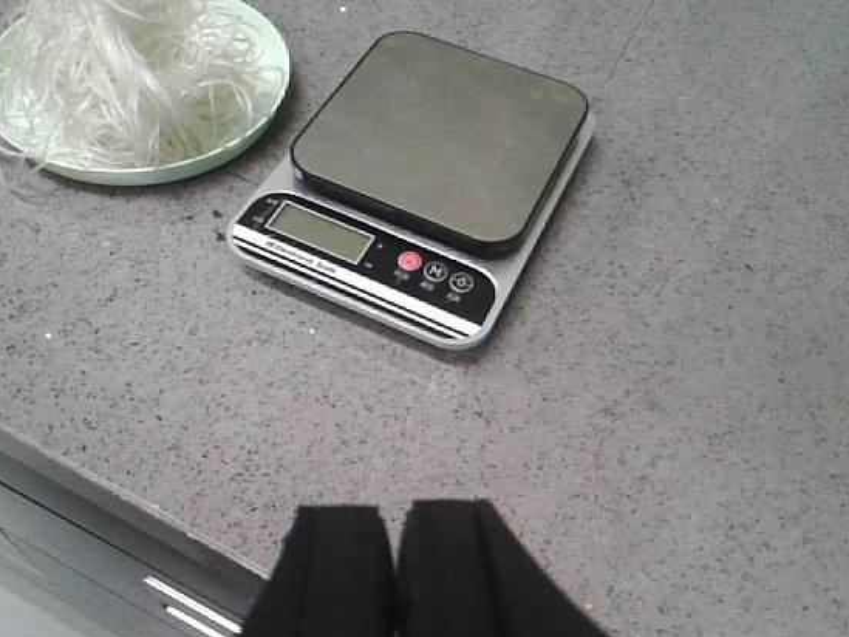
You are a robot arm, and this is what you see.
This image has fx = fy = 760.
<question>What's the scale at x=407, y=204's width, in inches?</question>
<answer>5.6in wide.</answer>
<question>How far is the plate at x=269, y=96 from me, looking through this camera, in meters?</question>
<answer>The camera is 0.462m from the plate at x=269, y=96.</answer>
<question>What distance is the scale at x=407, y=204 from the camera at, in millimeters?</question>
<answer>Maybe 395mm.</answer>
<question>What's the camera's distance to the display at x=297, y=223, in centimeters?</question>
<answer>Close to 40.2cm.</answer>
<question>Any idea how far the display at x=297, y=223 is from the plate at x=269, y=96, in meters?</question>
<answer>Roughly 0.108m in a straight line.</answer>
